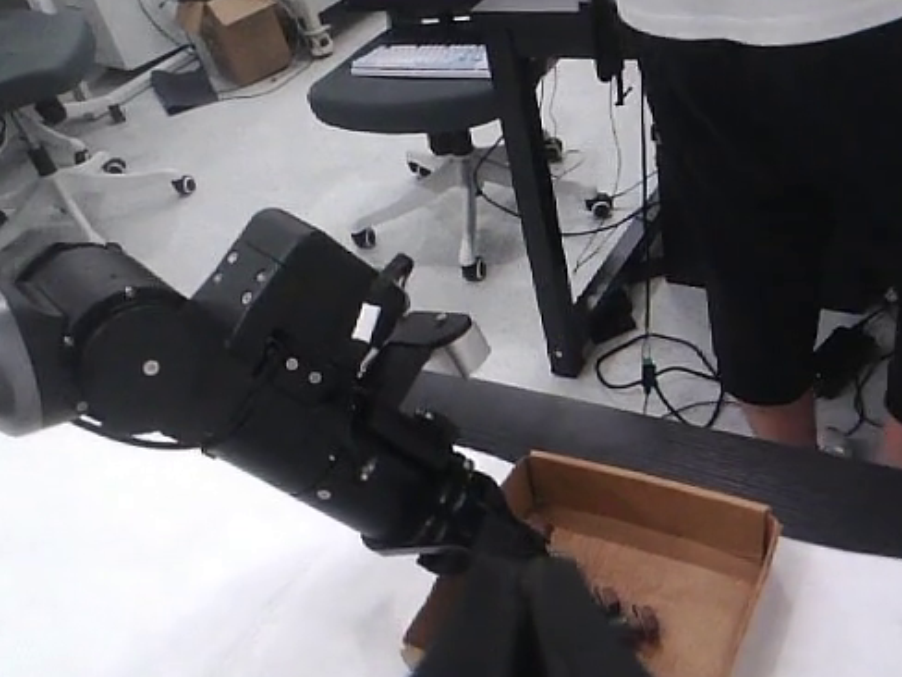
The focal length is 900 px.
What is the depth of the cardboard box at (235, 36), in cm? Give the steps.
True span ~ 29.1 cm
Opposite edges: (199, 47), (279, 25)
Span in pixels = sqrt((279 - 199)**2 + (47 - 25)**2) = 83 px
Depth = focal length * true span / span in pixels = 900 * 29.1 / 83 = 315.5 cm
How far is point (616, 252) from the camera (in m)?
1.90
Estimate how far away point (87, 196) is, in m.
2.64
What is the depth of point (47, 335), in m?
0.34
